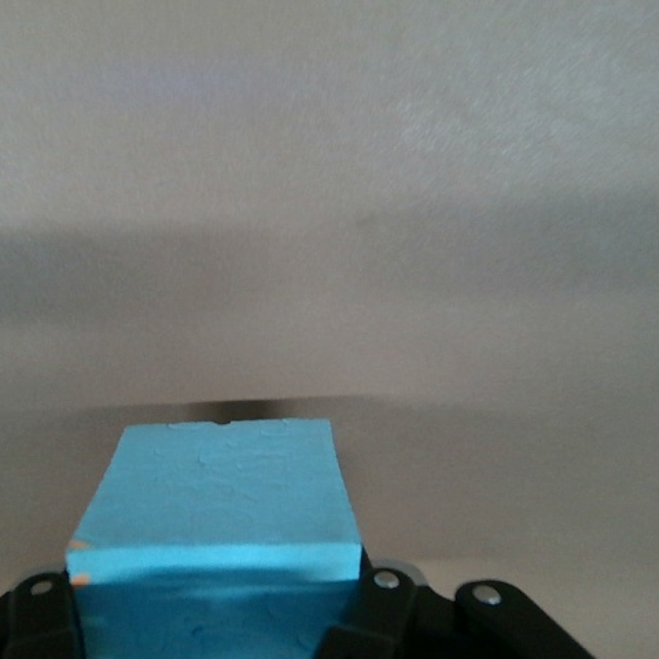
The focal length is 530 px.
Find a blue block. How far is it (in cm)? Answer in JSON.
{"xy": [214, 545], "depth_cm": 10.7}
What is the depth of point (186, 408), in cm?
19.2
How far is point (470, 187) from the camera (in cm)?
17.2
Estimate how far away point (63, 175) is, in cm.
17.2
